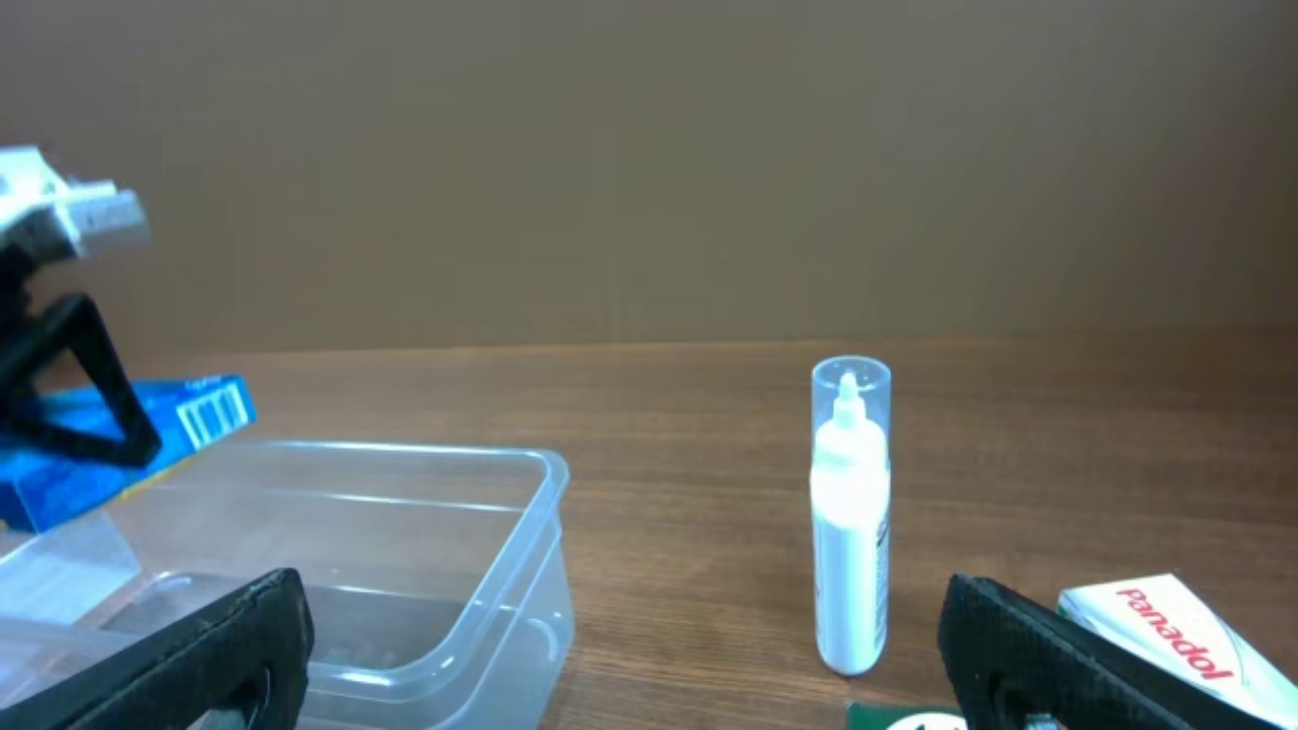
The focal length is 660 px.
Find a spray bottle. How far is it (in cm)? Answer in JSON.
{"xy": [848, 378], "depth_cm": 24.9}
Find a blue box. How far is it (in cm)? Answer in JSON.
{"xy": [55, 487], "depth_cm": 26.3}
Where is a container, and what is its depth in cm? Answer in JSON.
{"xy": [416, 530], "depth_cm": 34.4}
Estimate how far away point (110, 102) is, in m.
0.69
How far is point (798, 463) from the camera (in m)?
0.45
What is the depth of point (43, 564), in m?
0.35
